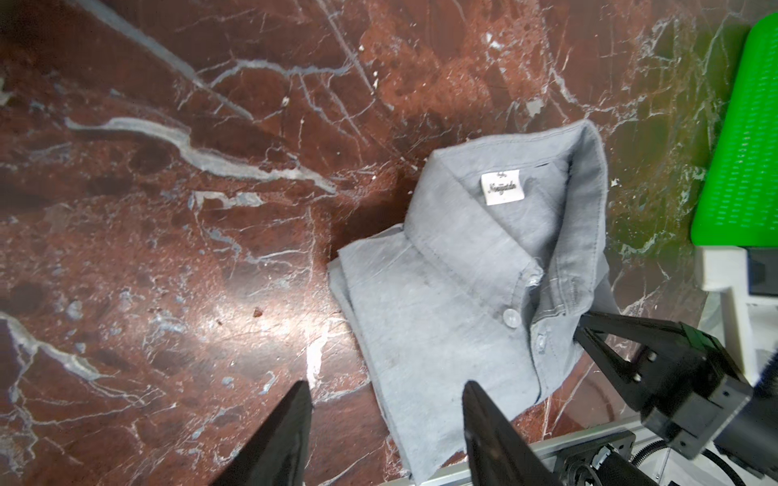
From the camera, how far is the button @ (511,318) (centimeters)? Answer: 20.5 centimeters
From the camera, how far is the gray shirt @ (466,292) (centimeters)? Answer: 19.6 centimeters
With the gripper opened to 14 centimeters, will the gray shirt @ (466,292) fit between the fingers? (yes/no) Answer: No
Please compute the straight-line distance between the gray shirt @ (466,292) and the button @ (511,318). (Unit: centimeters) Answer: 4.3 centimeters
